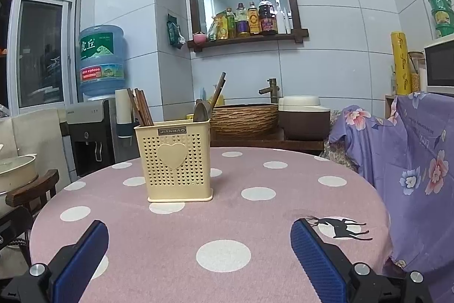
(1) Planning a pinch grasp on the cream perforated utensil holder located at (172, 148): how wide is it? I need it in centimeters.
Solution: Best guess: 13.2 cm.
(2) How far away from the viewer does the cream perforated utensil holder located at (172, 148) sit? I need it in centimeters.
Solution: I'd say 42.3 cm.
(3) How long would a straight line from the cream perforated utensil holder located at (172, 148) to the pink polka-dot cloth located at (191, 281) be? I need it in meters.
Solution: I get 0.248 m.
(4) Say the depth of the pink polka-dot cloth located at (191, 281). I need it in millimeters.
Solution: Its depth is about 236 mm.
